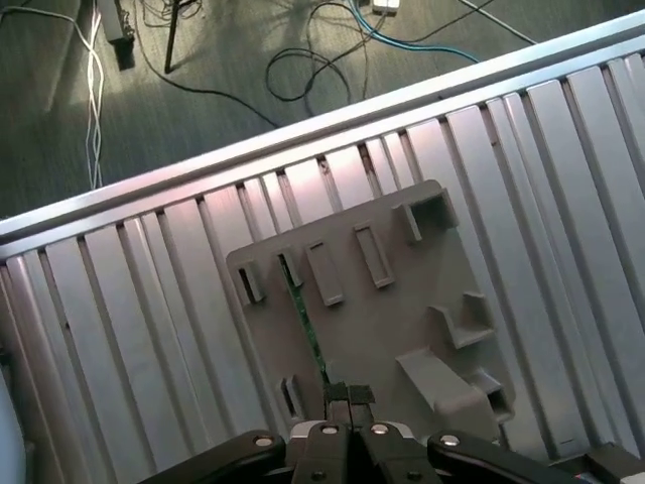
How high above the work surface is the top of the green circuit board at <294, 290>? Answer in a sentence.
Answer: Its top is 1.2 inches up.
